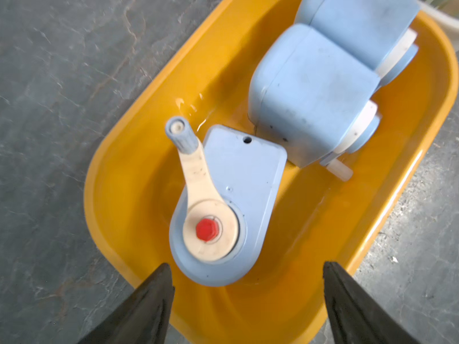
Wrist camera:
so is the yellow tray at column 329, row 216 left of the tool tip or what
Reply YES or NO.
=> NO.
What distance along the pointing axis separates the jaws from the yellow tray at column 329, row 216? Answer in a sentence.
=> Depth-wise, along the approach, the yellow tray at column 329, row 216 lies in front of the fingers by 5.7 cm.
